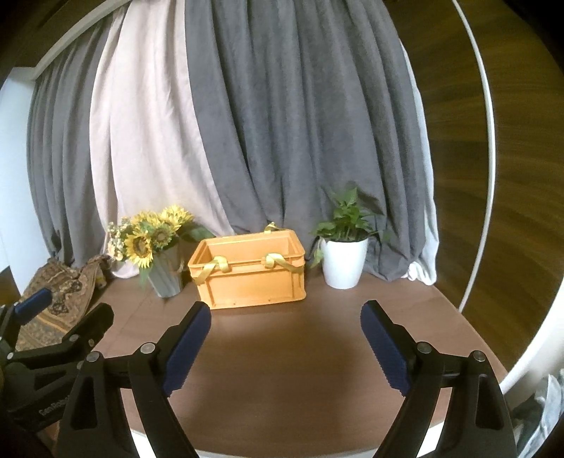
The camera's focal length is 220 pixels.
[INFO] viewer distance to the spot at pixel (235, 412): 27.5 centimetres.
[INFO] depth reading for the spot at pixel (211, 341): 43.7 centimetres.
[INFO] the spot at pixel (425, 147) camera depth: 48.7 centimetres.
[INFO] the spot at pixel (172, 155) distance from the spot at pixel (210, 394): 63.5 centimetres.
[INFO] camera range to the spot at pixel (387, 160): 50.3 centimetres.
